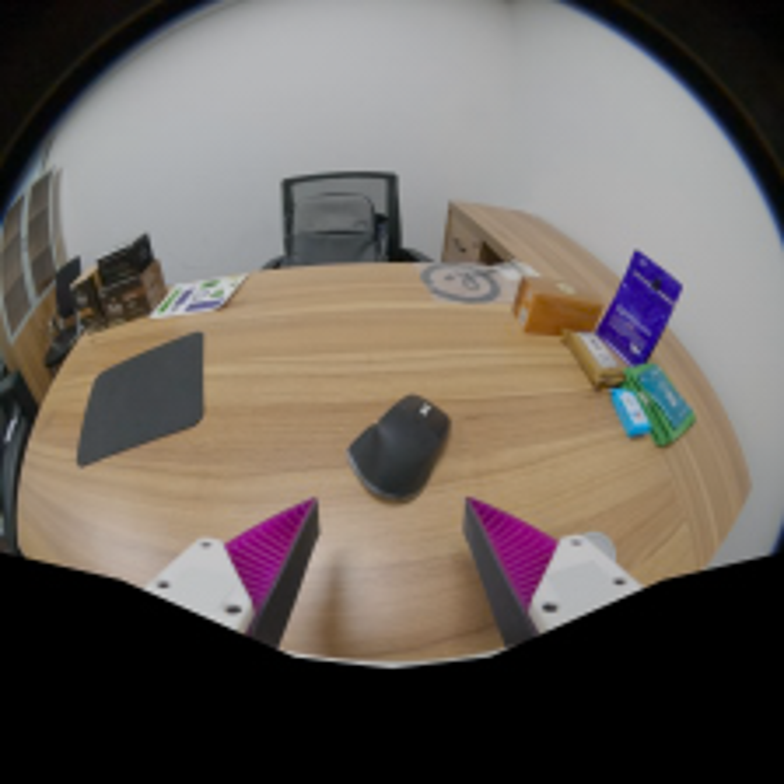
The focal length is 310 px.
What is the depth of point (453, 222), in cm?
116.0
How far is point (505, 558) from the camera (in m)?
0.101
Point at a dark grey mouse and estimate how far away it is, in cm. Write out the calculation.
Location: (393, 460)
Opposite edges: (379, 423), (429, 472)
Apparent size = sqrt((429 - 379)**2 + (472 - 423)**2) = 70 px
True size ~ 6.5 cm
Depth = focal length * true size / apparent size = 310 * 6.5 / 70 = 28.8 cm
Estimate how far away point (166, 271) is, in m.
1.463
